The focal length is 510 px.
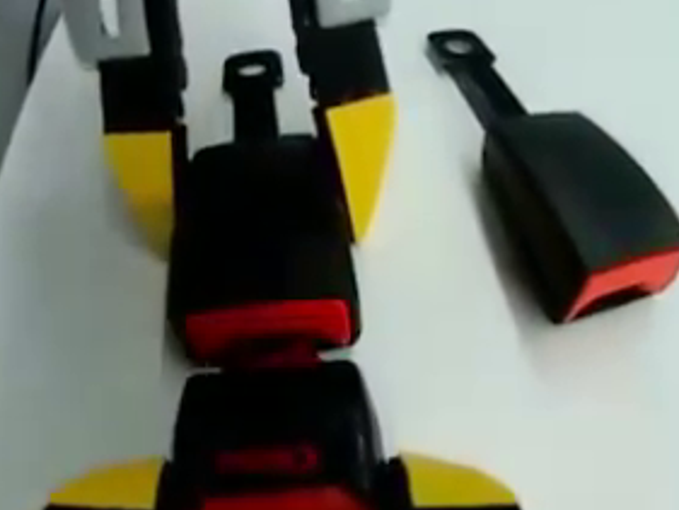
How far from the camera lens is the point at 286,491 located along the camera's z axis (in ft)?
0.335

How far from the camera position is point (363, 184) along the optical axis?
155 millimetres

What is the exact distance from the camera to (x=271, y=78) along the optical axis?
21.5 centimetres

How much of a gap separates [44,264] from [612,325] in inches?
7.95

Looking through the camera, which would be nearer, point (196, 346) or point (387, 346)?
point (196, 346)

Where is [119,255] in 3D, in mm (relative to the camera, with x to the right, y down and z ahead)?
(-78, 0, 170)

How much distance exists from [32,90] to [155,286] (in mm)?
160

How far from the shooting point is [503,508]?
0.272 feet

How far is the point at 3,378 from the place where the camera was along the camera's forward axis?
0.141 meters

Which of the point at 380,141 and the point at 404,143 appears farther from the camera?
the point at 404,143

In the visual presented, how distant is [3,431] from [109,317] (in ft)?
0.178

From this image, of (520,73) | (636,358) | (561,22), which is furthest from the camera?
(561,22)

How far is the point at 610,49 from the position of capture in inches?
9.39

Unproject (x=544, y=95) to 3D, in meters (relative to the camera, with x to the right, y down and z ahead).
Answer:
(0.097, -0.071, 0.214)

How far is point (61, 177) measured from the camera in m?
0.192

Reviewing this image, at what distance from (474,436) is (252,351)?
0.067 meters

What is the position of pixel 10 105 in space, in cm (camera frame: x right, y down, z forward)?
(-19.6, -9.1, 25.2)

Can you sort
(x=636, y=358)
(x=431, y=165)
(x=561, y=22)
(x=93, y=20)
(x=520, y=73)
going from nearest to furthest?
(x=93, y=20) → (x=636, y=358) → (x=431, y=165) → (x=520, y=73) → (x=561, y=22)

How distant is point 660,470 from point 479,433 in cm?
6.3

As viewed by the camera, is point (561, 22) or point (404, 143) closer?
point (404, 143)

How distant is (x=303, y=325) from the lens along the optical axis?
0.126 metres

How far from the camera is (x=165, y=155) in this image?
14.1 cm

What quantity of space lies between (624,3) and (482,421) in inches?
11.59
